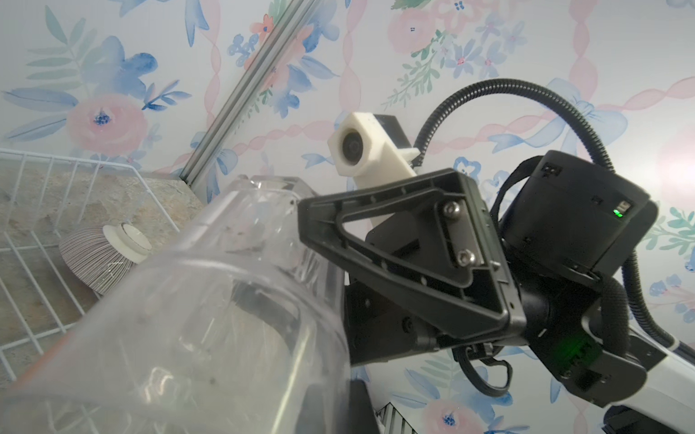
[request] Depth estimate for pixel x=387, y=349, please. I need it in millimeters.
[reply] 155 millimeters
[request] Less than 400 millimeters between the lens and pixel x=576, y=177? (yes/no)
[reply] yes
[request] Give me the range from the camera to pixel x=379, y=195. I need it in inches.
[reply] 5.0 inches
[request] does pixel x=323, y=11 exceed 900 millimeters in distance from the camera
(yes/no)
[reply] no
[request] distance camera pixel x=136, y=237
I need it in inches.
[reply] 15.2 inches
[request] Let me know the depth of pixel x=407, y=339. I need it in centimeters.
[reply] 14.5 centimeters
